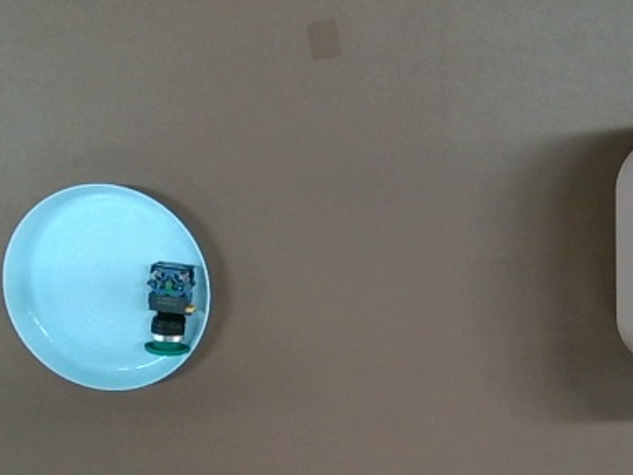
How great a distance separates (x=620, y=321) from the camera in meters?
0.539

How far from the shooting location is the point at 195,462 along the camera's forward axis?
59.5cm

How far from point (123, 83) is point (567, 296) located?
0.421 m

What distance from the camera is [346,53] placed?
0.543 meters

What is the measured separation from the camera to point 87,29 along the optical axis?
21.64 inches

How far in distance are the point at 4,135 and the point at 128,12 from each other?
0.152 meters

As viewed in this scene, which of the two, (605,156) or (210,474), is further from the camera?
(210,474)

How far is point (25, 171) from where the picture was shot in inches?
22.32

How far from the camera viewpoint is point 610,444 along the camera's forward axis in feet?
1.884

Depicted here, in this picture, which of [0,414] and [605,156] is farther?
[0,414]

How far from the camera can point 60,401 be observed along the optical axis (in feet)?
1.947

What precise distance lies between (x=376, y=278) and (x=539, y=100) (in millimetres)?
197

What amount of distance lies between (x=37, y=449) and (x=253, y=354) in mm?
237

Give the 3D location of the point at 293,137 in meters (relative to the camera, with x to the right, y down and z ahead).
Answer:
(-0.020, -0.083, 0.553)

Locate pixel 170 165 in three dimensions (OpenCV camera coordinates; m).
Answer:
(-0.126, -0.061, 0.561)

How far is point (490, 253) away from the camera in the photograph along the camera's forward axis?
55.8cm

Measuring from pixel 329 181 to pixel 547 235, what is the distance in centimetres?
19.0

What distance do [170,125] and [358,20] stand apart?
177 millimetres

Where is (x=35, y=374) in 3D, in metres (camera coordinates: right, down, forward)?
(-0.266, 0.130, 0.591)

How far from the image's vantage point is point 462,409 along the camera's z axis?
1.892 ft
